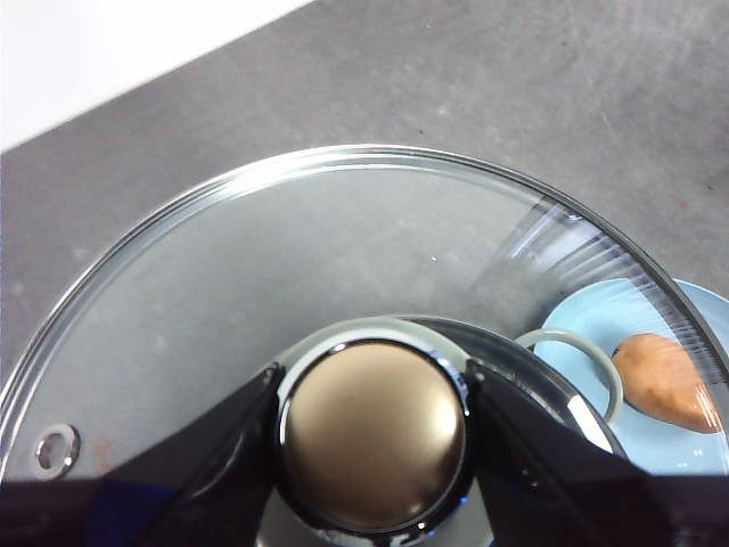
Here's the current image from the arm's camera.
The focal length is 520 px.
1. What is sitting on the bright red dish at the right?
The dish is light blue, not red, and a brown, rounded item is sitting on it.
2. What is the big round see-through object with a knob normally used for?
Covering a pot or pan
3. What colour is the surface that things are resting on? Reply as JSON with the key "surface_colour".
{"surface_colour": "grey"}
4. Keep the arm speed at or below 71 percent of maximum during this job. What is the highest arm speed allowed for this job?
The arm speed may be at most 71 percent of maximum.
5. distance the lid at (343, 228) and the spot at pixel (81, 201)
0.300 m
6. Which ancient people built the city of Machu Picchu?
The Inca
